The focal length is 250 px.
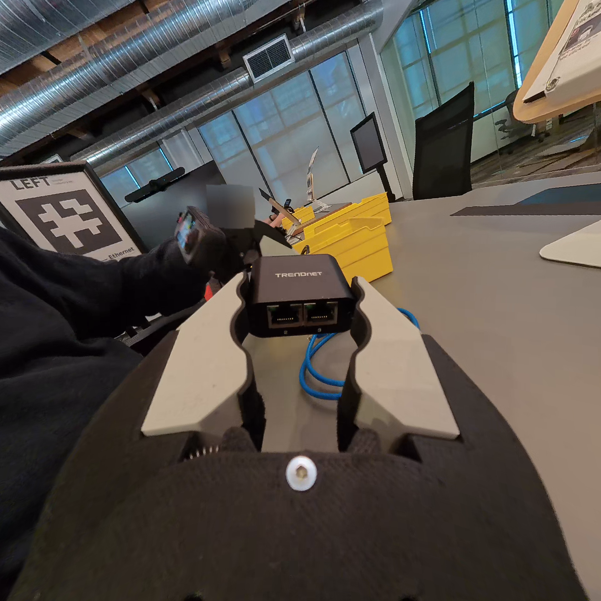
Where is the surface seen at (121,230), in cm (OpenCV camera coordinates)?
(-52.0, -20.4, 73.3)

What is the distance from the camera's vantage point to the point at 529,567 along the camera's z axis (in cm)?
4.2

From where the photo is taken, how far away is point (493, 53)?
4.53 metres

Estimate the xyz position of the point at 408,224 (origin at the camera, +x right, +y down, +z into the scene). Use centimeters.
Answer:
(31.8, -22.2, 74.2)

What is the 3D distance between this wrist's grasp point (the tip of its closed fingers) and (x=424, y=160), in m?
1.59

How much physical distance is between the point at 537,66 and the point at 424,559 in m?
0.48

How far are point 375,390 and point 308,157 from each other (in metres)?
5.60

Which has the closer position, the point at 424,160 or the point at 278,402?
the point at 278,402

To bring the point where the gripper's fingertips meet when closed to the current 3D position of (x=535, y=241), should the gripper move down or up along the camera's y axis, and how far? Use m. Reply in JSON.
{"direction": "up", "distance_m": 0.067}

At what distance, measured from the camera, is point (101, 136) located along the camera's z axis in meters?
3.99

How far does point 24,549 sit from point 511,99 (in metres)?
6.48

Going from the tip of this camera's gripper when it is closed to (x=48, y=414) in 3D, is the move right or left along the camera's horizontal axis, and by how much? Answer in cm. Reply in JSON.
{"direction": "left", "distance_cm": 22.8}

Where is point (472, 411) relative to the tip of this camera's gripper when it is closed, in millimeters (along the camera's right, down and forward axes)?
(44, 44, -87)

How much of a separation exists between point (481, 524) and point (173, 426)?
65 millimetres

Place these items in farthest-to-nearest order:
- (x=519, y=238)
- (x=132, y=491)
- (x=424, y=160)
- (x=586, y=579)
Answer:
(x=424, y=160)
(x=519, y=238)
(x=586, y=579)
(x=132, y=491)

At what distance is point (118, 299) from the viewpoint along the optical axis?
0.43 metres

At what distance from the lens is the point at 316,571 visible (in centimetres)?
3.8

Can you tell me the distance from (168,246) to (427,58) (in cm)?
632.6

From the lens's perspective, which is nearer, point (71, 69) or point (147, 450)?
point (147, 450)

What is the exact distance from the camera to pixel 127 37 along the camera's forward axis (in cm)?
241.1

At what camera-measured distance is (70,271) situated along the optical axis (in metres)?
0.39

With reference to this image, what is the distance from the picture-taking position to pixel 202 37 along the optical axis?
2653 millimetres

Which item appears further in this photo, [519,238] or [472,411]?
[519,238]

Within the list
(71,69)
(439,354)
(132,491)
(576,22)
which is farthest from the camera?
(71,69)

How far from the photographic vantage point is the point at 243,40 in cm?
382.1

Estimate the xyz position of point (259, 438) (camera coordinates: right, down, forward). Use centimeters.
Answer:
(-4.2, 13.9, 25.5)

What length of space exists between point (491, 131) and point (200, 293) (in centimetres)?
630.6
